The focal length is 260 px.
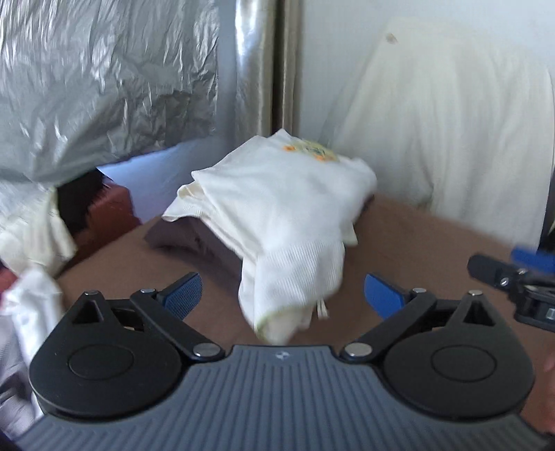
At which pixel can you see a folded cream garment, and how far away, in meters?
(277, 201), 0.360 meters

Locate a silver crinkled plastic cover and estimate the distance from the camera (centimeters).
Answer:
(86, 86), 45.3 centimeters

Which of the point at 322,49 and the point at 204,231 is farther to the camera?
the point at 322,49

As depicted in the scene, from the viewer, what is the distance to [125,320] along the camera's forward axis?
0.08 m

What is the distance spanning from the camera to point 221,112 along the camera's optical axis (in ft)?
3.19

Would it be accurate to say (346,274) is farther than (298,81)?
No

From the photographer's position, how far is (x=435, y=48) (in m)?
0.56

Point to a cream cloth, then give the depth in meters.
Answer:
(433, 121), 0.627 meters

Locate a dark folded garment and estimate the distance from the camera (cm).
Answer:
[194, 239], 36.0 cm

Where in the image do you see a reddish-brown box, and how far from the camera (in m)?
(107, 211), 0.453 m

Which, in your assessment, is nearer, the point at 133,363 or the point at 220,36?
the point at 133,363

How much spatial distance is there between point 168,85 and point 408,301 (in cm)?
85.6

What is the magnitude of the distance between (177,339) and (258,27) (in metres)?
1.07

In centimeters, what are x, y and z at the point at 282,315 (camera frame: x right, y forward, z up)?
(0.0, 27.0, -10.6)

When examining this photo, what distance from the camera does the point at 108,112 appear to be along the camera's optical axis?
0.53m

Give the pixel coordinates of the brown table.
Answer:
[416, 242]

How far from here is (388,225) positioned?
1.810 feet

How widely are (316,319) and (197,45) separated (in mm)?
915

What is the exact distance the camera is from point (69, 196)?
40.0cm

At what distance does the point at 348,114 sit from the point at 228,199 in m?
0.64

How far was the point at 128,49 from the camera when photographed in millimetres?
516

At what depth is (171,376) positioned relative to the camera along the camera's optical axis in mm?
48

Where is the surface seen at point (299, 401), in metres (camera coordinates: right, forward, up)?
(0.004, 0.045, -0.039)
